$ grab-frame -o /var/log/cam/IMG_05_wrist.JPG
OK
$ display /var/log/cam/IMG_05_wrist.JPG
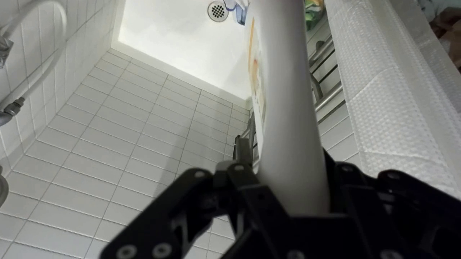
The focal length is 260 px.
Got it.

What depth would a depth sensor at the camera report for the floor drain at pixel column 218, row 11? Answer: Looks like 148.6 centimeters.
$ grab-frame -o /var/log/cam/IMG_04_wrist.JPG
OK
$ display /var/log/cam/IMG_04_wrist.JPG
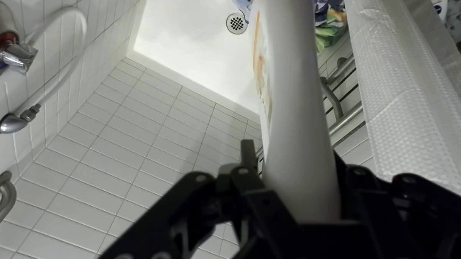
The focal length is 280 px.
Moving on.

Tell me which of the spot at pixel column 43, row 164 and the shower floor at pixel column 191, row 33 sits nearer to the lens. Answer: The spot at pixel column 43, row 164 is closest.
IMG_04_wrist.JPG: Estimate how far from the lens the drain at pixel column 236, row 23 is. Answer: 155.4 centimeters or so.
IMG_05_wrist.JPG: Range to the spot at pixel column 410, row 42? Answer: Around 58.4 centimeters.
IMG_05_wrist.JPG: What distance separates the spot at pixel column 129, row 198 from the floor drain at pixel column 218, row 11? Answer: Somewhere around 109.0 centimeters.
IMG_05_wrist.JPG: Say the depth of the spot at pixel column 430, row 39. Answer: Roughly 69.3 centimeters.
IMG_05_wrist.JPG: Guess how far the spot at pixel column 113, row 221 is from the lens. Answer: It's about 106.3 centimeters away.
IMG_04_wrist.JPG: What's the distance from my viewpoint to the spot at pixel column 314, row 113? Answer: It's roughly 13.8 centimeters from the lens.
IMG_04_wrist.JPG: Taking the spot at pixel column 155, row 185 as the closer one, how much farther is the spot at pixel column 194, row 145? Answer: Estimated 25.4 centimeters.
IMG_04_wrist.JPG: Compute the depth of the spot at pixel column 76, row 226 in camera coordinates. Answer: Around 105.4 centimeters.
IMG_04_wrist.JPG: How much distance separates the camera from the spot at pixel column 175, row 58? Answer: Roughly 178.7 centimeters from the viewpoint.
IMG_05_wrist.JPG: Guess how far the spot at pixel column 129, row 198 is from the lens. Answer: It's about 114.5 centimeters away.
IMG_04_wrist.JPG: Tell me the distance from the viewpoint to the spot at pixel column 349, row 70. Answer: Roughly 99.6 centimeters from the viewpoint.
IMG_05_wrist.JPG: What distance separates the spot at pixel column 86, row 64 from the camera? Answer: About 135.3 centimeters from the camera.
